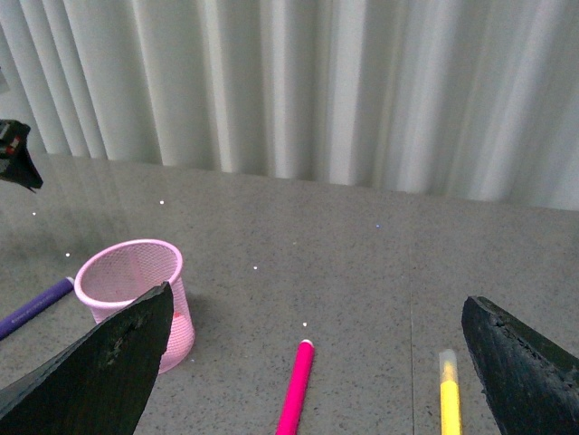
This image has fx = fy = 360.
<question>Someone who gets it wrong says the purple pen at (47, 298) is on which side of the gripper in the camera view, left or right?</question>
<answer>right</answer>
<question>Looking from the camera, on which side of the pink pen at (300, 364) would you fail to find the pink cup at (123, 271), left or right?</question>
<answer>right</answer>
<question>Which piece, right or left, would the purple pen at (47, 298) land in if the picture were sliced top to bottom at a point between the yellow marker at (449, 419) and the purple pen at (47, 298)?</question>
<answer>left</answer>
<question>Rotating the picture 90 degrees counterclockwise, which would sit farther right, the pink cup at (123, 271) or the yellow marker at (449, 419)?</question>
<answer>the yellow marker</answer>
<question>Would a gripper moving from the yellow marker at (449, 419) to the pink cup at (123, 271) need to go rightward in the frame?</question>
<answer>no</answer>
